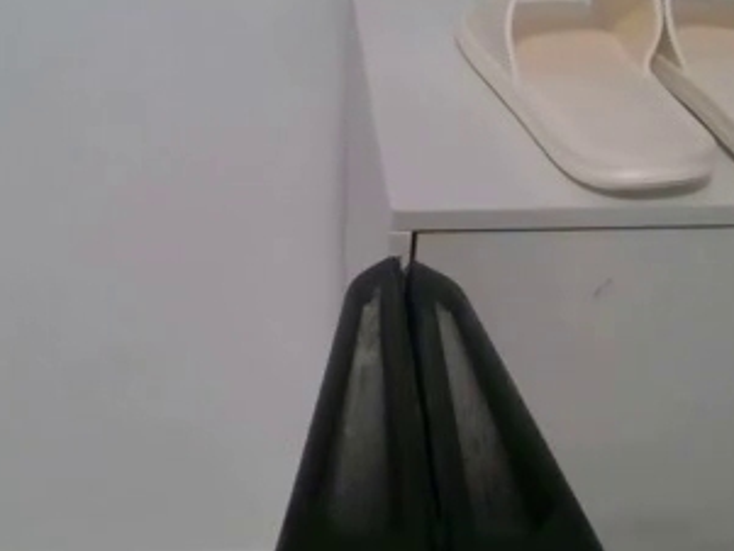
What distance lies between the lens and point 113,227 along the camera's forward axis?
56.0 centimetres

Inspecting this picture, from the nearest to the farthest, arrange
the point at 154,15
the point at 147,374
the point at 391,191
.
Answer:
the point at 391,191 → the point at 154,15 → the point at 147,374

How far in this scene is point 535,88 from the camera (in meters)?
0.335

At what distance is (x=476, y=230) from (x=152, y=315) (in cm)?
38.7

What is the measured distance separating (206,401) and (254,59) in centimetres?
30.0

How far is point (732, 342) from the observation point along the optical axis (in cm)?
33.8

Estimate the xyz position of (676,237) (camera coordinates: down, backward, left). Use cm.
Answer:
(-1.4, -30.0, -11.5)

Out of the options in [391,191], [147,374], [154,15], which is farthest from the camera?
[147,374]

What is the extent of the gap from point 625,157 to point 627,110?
38mm

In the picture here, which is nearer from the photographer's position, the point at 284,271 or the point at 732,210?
the point at 732,210

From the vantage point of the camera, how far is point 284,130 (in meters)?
0.529

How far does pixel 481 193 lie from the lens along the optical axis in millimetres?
285

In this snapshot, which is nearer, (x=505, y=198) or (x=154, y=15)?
(x=505, y=198)

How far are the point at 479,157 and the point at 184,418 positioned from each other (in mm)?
453

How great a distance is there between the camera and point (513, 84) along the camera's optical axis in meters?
0.339

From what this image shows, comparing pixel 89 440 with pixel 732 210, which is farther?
pixel 89 440

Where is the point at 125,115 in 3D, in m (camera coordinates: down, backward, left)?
(-0.103, -0.513, 0.157)

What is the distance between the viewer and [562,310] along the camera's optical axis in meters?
0.313

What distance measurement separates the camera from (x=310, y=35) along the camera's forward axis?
496 mm

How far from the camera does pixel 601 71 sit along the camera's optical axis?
0.348 m

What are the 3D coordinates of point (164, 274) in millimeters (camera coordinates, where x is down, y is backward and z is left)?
(0, -587, 151)

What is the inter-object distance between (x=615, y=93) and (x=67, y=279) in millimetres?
416

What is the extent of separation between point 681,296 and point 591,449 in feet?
0.305
